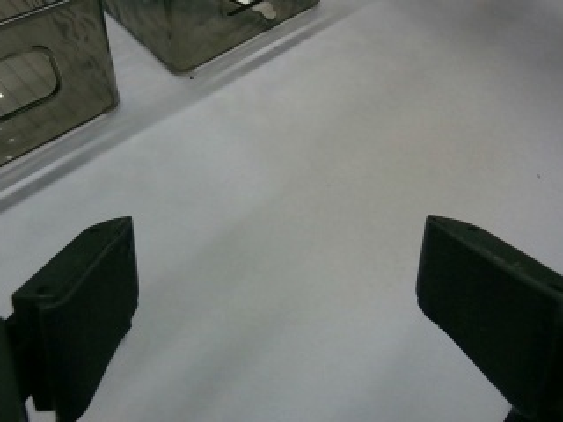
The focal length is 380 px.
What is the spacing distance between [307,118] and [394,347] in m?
0.149

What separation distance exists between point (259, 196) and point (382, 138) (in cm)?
9.9

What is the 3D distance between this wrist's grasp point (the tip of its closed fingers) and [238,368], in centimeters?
9.3

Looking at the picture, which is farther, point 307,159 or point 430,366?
point 307,159

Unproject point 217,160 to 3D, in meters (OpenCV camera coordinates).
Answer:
(-0.039, -0.030, 0.227)

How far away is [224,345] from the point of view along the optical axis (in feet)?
0.590

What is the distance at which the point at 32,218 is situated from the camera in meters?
0.187

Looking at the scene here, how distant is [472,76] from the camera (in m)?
0.312

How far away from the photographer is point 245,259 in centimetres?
20.2

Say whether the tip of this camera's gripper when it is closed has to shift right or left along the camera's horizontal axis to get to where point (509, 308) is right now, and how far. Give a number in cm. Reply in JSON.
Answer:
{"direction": "right", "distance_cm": 4.3}

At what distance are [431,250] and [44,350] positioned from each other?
0.084 meters

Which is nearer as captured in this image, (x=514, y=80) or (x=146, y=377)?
(x=146, y=377)

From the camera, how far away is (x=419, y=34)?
1.064 feet

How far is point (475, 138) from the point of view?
0.280 meters

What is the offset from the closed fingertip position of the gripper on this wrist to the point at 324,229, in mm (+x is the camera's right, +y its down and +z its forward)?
(25, 3, 107)

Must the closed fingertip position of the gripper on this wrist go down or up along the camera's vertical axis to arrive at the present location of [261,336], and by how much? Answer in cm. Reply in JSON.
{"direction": "down", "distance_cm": 5.4}

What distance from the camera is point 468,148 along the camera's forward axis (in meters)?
0.274

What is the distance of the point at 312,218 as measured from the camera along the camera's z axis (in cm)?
22.2

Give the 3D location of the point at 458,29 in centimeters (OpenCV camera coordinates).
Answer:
(15.0, -15.6, 33.8)

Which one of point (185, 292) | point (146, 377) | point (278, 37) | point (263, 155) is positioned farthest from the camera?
point (278, 37)

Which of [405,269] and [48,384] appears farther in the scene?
[405,269]

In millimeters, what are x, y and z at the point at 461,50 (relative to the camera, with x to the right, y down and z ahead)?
(147, -132, 325)

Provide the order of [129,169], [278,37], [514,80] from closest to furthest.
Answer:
[129,169]
[278,37]
[514,80]

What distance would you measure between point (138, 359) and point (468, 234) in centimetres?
14.8

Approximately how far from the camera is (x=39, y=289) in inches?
2.48

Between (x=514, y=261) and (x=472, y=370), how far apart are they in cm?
15.1

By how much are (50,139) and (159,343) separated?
0.130 meters
